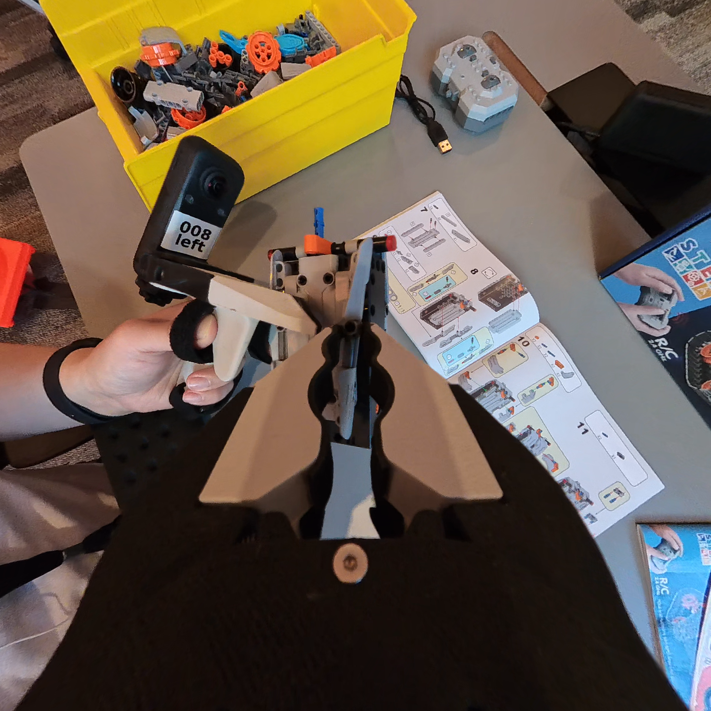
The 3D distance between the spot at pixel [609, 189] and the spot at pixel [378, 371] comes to 16.7 inches.
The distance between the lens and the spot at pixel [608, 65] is 14.4 inches.
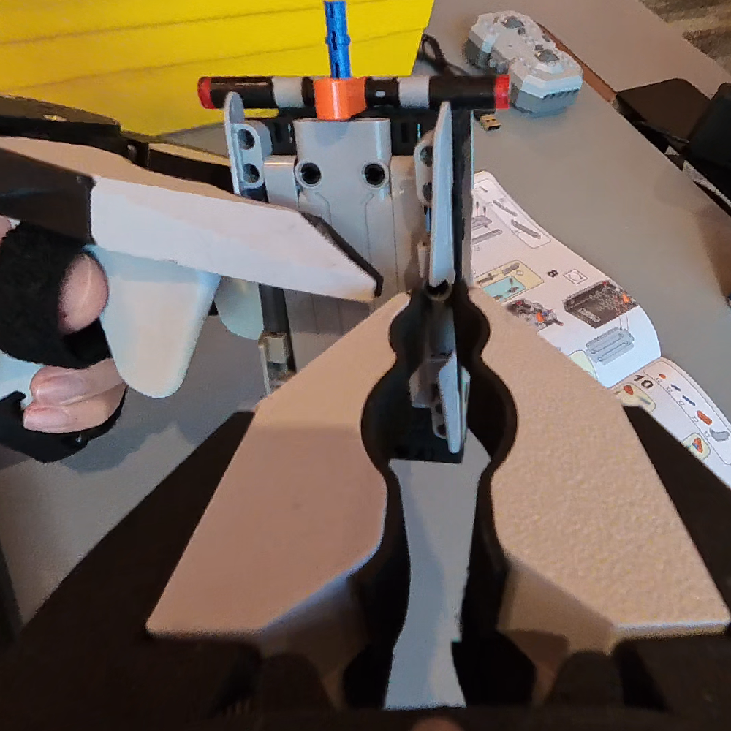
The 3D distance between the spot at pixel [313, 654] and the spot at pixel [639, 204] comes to 17.2 inches.
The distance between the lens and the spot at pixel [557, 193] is 16.3 inches.
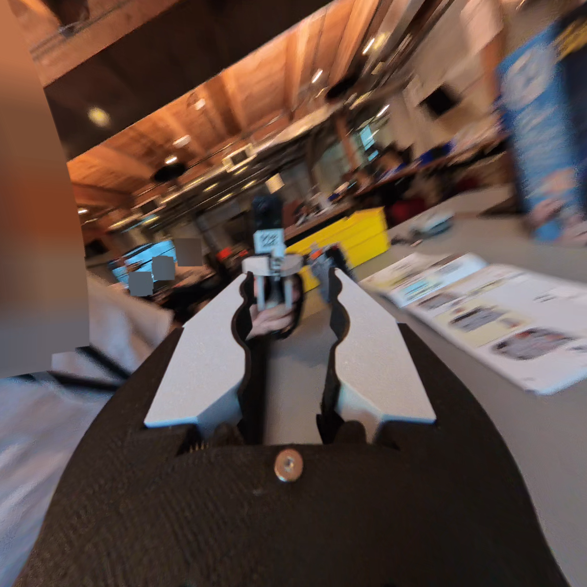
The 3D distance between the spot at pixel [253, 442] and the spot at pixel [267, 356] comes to 7.2 inches.
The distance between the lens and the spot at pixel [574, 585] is 4.0 inches.
